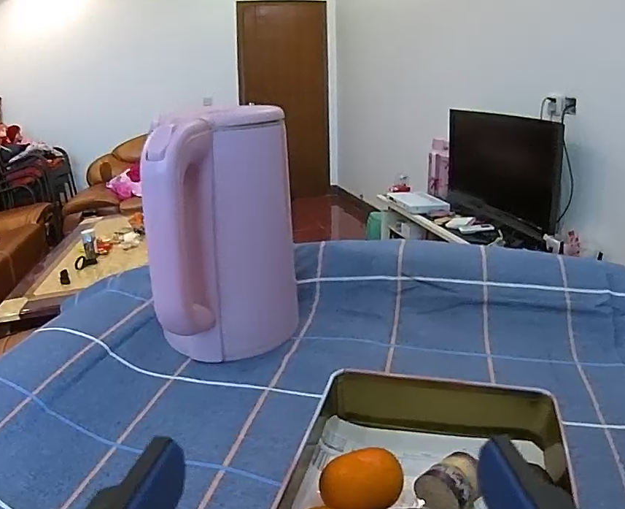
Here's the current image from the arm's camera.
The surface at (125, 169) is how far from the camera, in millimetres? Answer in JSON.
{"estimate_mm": 3425}
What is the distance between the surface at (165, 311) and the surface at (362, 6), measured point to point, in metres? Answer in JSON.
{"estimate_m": 3.789}
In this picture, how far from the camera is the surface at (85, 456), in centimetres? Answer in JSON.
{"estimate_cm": 25.9}
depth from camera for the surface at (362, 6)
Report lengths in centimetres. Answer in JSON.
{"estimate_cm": 337.0}
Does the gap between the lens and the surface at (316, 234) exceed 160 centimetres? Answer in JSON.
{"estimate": true}
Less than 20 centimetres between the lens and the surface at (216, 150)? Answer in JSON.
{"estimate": false}
